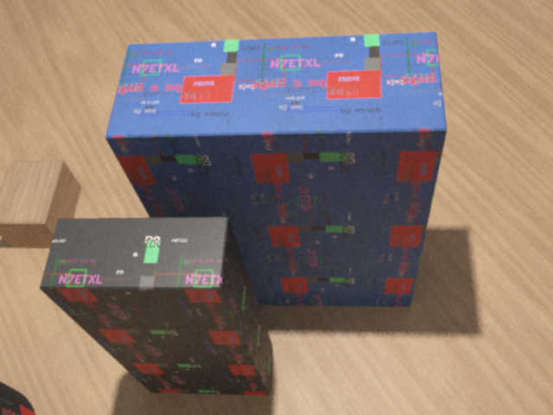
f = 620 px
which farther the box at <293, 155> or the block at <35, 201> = The block
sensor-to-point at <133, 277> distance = 11 inches
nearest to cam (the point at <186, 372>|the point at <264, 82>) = The point at <264, 82>
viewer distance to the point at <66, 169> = 20 inches
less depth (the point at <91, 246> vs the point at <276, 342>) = The point at <91, 246>
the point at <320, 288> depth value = 17 inches
